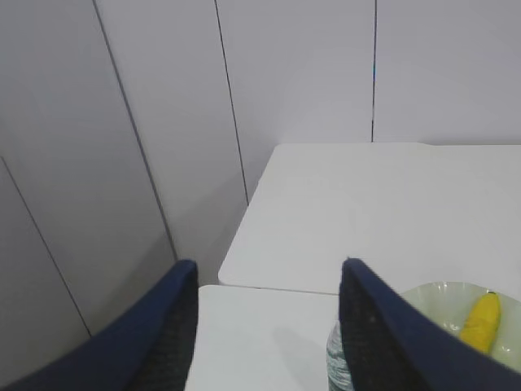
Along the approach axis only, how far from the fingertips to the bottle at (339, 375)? 23.6 cm.
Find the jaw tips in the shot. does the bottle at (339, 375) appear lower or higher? Lower.
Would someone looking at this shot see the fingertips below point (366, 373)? No.
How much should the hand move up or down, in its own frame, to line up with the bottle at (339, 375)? Down: 28.3 cm.
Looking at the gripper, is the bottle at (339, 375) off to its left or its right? Right.
